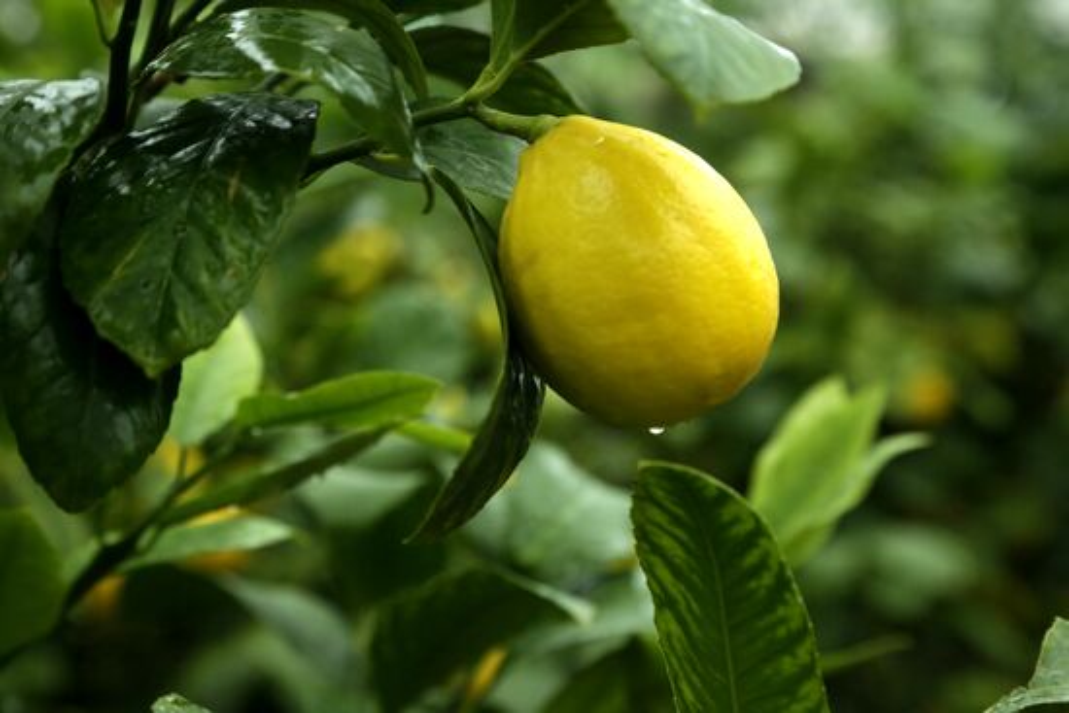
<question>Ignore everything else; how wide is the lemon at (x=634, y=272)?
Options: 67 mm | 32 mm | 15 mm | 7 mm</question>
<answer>67 mm</answer>
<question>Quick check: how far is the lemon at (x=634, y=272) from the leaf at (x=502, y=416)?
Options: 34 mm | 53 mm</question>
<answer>53 mm</answer>
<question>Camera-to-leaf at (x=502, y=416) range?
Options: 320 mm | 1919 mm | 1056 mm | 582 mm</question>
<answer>582 mm</answer>
